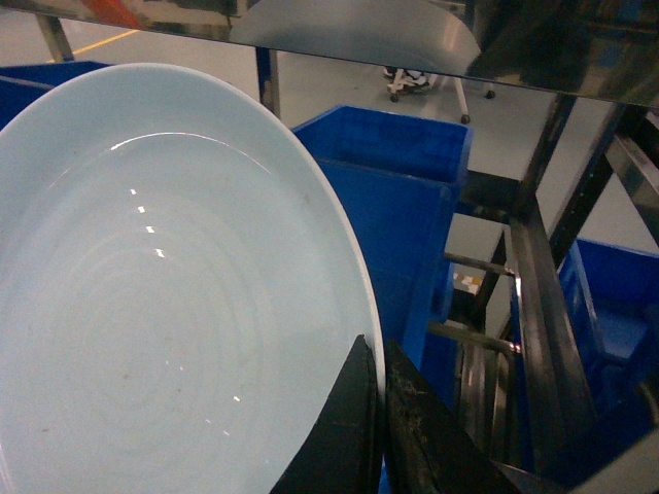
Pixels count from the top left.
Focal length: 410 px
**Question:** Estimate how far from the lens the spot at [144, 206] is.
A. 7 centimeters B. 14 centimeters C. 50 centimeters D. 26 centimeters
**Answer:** B

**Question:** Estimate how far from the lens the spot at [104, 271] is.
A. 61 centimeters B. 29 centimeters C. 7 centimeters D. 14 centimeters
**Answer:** D

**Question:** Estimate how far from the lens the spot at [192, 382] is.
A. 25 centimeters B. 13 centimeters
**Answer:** B

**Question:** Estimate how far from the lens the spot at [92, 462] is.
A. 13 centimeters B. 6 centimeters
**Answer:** A

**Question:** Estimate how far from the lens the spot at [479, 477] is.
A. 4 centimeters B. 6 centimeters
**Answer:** B

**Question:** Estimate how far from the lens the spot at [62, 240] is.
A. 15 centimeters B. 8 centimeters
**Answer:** A

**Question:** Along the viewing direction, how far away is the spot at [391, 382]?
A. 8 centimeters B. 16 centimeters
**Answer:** A

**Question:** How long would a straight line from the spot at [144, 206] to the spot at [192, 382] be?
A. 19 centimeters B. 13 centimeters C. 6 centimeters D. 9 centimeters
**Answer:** C

